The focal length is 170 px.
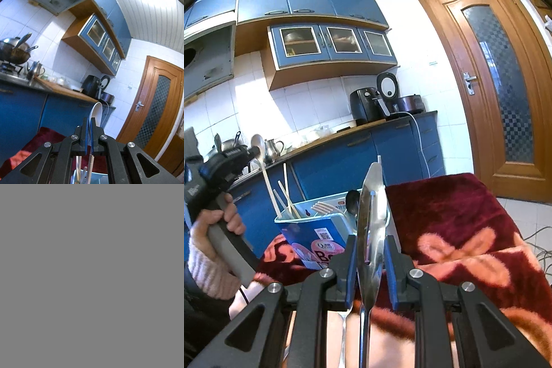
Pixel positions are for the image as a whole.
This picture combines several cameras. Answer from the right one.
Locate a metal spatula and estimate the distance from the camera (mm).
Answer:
(370, 215), 123 mm

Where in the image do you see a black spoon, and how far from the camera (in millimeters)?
(353, 201), 260 millimeters

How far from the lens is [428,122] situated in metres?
1.308

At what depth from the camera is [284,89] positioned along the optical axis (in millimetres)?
1050

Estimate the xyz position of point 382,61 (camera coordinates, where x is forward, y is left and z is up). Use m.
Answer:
(1.221, -0.123, 1.065)

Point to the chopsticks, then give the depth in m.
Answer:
(286, 196), 0.310 m

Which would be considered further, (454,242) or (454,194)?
(454,194)

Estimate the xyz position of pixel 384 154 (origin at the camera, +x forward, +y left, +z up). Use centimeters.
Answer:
(101.6, -9.6, 17.4)

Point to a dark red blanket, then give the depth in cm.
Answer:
(454,221), 29.1 cm

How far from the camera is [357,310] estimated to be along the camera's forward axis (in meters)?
0.181

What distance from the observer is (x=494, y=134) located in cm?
102.6

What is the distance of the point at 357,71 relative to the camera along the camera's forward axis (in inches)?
51.38

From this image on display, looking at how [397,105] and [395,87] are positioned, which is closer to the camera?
[397,105]

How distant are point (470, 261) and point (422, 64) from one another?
1559 mm

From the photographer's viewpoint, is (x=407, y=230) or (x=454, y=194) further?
(x=454, y=194)

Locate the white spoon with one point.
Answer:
[267,184]

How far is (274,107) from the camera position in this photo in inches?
40.40

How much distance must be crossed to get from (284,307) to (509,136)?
1467 millimetres

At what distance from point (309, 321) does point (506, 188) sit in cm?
154.6

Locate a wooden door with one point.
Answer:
(508,108)

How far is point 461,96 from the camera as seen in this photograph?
1088 millimetres

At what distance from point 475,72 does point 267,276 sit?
5.141 feet

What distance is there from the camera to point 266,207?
617 millimetres
